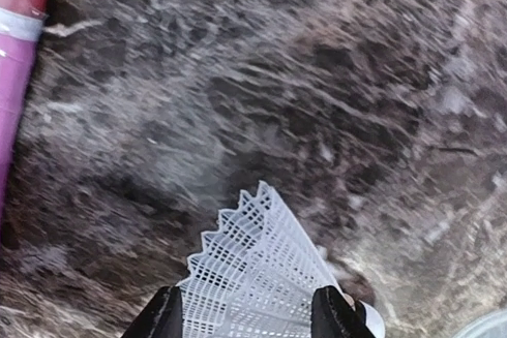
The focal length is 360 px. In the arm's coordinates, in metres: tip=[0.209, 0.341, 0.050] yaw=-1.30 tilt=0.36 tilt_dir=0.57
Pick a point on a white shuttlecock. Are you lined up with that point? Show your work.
White shuttlecock: pixel (259, 270)
Going straight down, the gripper lands at: (258, 248)
Gap right in the image ~ 0.000 m
Gap up in the image ~ -0.009 m
Image right, in the arm's axes = (cos(yaw), sin(yaw)) = (cos(-1.30), sin(-1.30)) = (0.267, -0.964)
Image up, in the arm's axes = (-sin(yaw), cos(yaw)) = (0.964, 0.267)
Move = gap right * image right + gap up * image up = 0.000 * (0.267, -0.964) + (-0.009) * (0.964, 0.267) = (-0.009, -0.002) m
Goal = tip + move = (0.209, 0.341) + (-0.009, -0.002) = (0.200, 0.339) m
Distance to move = sqrt((-0.009)**2 + (-0.002)**2) = 0.009 m
Lined up (within 0.02 m)? 0.009 < 0.02, so yes
